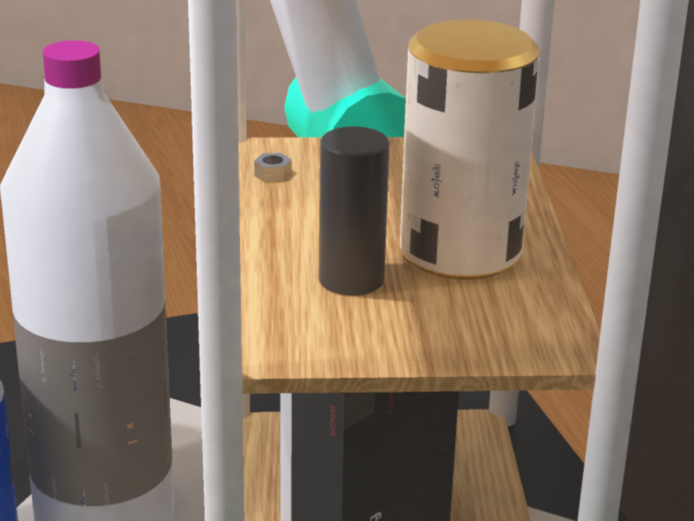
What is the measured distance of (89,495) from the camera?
2.911 ft

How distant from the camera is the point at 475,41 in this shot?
2.451 feet

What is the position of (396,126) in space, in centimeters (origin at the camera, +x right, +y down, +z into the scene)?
(3.4, -9.1, 101.4)

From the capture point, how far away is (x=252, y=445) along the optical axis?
39.45 inches

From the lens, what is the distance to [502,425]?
1028 millimetres

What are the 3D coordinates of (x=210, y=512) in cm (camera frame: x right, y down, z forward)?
(-6.6, 12.2, 72.5)

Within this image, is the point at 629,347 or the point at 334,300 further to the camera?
the point at 334,300

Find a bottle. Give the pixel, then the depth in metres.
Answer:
(88, 303), 0.824 metres

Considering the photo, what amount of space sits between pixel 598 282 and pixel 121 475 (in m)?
1.94

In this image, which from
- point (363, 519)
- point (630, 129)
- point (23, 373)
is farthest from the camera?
point (23, 373)

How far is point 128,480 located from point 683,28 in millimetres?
445

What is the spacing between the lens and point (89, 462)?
2.873ft

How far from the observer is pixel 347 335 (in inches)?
28.84

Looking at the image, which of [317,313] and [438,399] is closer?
[317,313]

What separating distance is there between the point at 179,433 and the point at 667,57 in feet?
1.70

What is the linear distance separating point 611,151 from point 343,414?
7.989 feet

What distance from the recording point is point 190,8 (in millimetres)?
604

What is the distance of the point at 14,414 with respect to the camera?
104.2 centimetres

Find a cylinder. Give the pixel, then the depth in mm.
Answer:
(353,209), 741 mm
